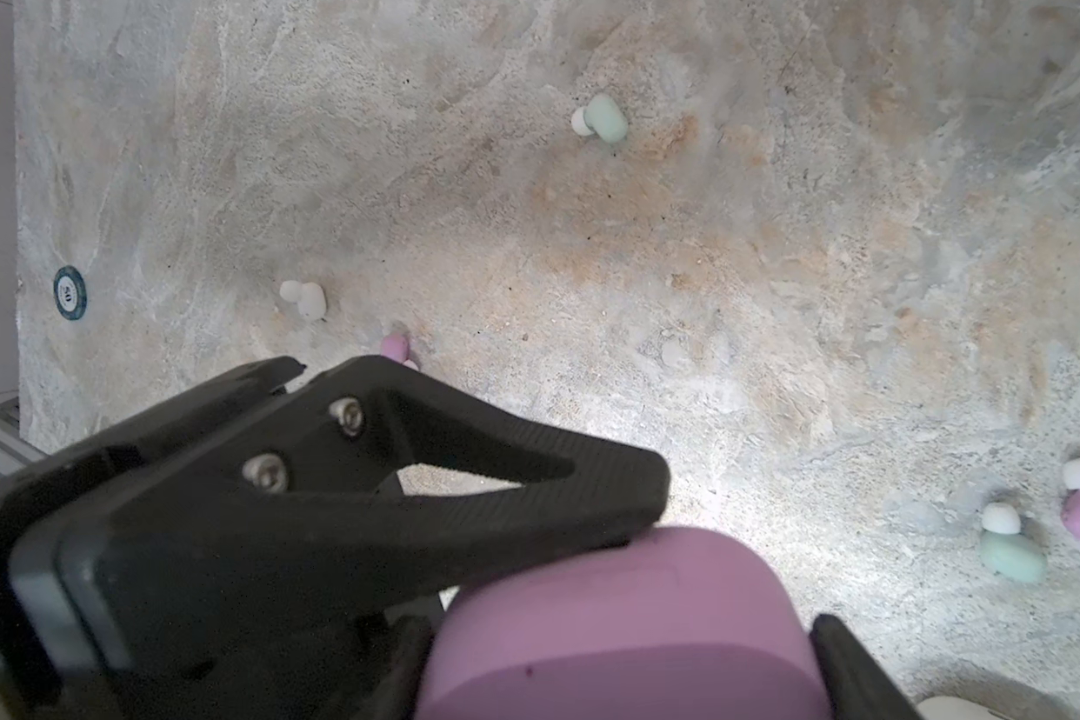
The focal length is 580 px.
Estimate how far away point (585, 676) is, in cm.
7.5
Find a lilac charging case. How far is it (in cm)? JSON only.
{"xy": [616, 646], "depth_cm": 7.4}
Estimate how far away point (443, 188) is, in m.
0.316
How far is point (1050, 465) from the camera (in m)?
0.220
